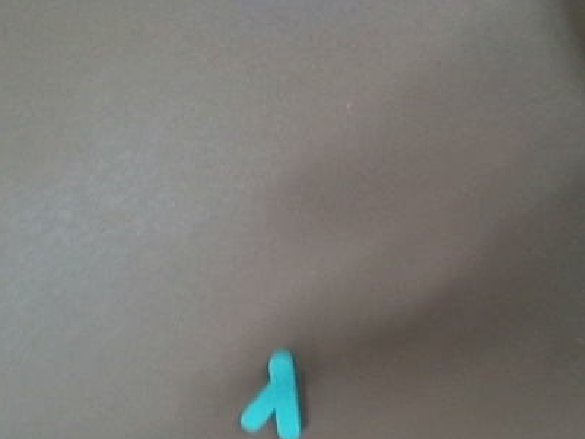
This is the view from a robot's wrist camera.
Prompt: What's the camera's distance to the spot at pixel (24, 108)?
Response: 8.7 inches

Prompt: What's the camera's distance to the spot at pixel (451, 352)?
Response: 8.5 inches

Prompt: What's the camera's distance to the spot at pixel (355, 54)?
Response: 8.3 inches

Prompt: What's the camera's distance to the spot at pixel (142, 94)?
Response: 8.5 inches

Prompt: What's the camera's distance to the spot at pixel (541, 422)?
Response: 8.5 inches

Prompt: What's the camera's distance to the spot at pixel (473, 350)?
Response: 8.5 inches

